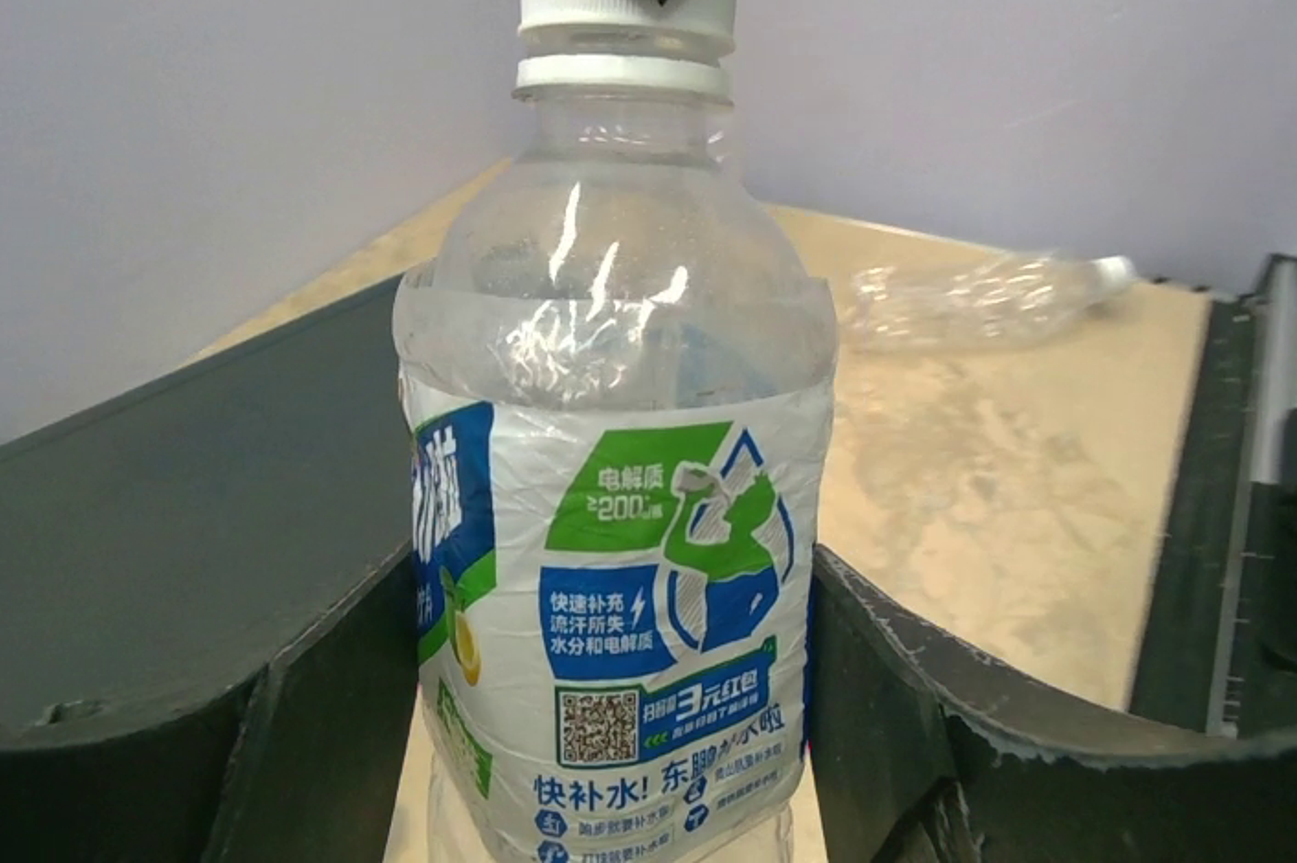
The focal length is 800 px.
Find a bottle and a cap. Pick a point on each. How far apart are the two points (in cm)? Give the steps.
Bottle: at (618, 320), depth ≈ 10.5 cm
Cap: at (1116, 267), depth ≈ 57.3 cm
Offset in the image plane ≈ 35.6 cm
Depth offset = 57.3 - 10.5 = 46.8 cm
Total distance = √(offset in the image plane² + depth offset²) = √(35.6² + 46.8²) = 58.8 cm
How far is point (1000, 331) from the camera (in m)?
0.575
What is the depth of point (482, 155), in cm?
87.7
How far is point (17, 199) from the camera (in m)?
0.527
